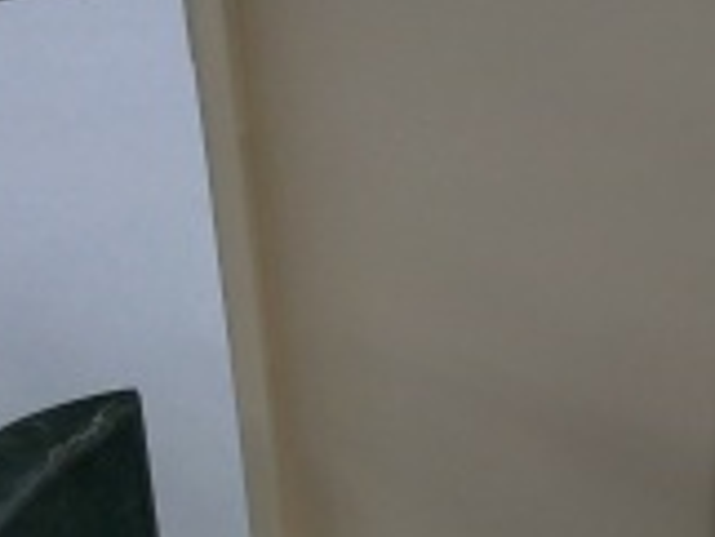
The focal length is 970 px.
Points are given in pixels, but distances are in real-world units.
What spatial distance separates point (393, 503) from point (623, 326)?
0.128ft

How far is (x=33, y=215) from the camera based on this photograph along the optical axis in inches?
12.18

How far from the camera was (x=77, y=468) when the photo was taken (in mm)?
82

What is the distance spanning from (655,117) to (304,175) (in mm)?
42

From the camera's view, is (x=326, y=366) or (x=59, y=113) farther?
(x=59, y=113)

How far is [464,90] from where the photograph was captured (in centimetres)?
11.5

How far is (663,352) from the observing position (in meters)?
0.118

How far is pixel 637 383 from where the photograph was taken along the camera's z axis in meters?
0.120

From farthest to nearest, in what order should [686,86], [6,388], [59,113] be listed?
[59,113] → [6,388] → [686,86]

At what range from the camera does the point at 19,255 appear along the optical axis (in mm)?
294

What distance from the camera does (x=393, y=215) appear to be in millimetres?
119

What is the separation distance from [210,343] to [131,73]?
0.158 metres

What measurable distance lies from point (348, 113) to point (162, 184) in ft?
0.694

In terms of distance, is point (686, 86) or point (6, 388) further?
point (6, 388)

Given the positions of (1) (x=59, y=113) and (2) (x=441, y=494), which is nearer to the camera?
(2) (x=441, y=494)

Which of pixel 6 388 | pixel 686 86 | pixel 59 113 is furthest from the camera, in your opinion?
pixel 59 113

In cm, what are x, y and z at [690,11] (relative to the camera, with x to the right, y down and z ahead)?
(3.8, -2.9, 10.9)

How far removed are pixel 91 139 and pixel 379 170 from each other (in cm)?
24.5

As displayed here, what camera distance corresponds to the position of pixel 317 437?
0.418ft

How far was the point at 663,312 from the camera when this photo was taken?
11.7 centimetres

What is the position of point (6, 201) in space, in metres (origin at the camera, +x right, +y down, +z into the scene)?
(-0.104, -0.019, 0.316)

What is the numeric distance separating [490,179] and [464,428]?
33 mm

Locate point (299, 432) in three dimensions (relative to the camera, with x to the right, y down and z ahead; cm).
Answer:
(-0.7, 2.2, 12.7)
